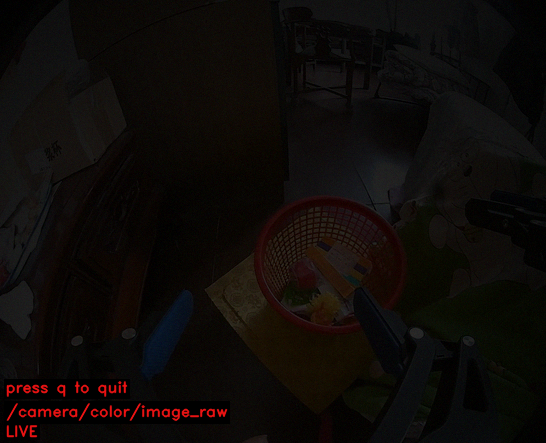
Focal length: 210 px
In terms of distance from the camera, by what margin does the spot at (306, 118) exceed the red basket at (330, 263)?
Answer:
around 89.6 cm
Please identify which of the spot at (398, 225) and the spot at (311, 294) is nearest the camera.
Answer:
the spot at (311, 294)
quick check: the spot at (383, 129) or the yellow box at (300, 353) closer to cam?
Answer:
the yellow box at (300, 353)
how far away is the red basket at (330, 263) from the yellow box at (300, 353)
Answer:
around 18.3 cm
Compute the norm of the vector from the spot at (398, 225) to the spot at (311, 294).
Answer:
around 24.7 cm
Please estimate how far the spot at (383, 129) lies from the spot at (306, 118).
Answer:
around 52.2 cm
